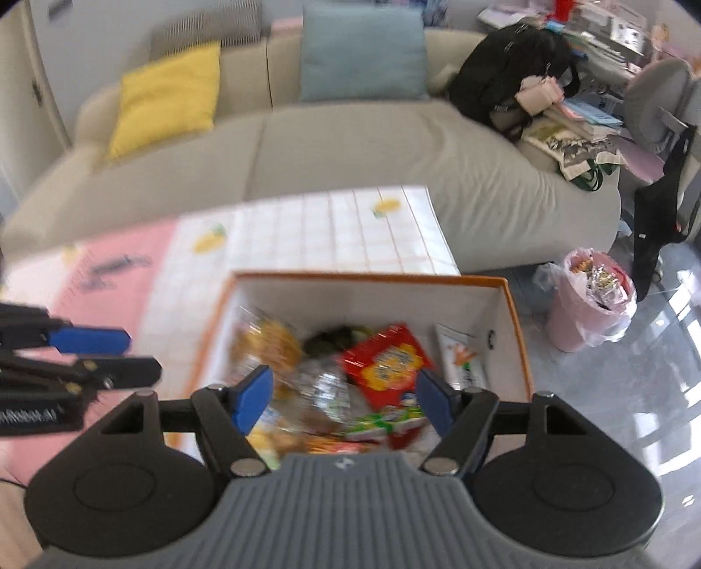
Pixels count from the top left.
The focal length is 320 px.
Where in the image can you see the beige sofa?

(350, 145)

what is distance of the point at (235, 85) to the camera
(Unit: inches)

39.0 inches

How far is the point at (468, 40) from me, looking through this camera in inches?

35.9 inches

Is a black backpack visible? Answer yes or no.

yes

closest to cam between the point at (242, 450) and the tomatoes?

No tomatoes in view, so I can't say.

Out of the point at (427, 228) and the orange-rimmed white box near (512, 315), which is closer in?

the orange-rimmed white box near (512, 315)

How far into the scene is the pink lined bin, counting from the camera in inches?

23.9 inches

